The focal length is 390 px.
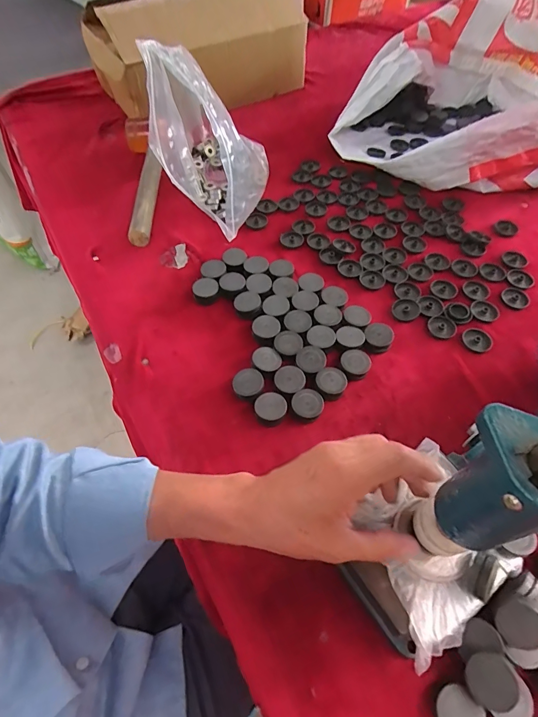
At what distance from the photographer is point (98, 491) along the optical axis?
304mm

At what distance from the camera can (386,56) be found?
691 mm

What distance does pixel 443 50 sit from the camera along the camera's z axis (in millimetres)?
740

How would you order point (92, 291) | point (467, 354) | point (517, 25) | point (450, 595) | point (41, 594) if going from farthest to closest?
point (517, 25) > point (92, 291) > point (467, 354) > point (41, 594) > point (450, 595)

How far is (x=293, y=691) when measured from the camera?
291 millimetres

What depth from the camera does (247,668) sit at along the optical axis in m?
0.302

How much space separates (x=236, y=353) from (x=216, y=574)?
0.225 metres

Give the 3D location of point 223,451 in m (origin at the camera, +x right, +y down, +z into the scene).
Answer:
(-0.046, 0.094, 0.395)

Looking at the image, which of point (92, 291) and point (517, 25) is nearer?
point (92, 291)

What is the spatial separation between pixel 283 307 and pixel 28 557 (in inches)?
13.64

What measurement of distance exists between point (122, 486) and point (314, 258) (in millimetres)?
384

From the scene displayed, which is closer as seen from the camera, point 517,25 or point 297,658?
point 297,658

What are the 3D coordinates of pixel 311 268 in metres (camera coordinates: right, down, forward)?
(0.057, -0.122, 0.532)

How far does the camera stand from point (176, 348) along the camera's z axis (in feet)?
1.536

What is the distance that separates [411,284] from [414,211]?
15.5cm

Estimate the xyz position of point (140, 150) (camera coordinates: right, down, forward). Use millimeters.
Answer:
(-229, -369, 699)

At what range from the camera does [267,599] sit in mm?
322

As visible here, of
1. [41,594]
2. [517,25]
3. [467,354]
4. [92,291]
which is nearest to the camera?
[41,594]

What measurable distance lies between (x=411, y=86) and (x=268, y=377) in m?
0.662

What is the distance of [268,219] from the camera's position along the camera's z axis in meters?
0.593

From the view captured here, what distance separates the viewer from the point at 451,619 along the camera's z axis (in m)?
0.291

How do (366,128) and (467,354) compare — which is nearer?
(467,354)

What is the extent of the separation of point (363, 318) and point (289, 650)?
0.336 meters
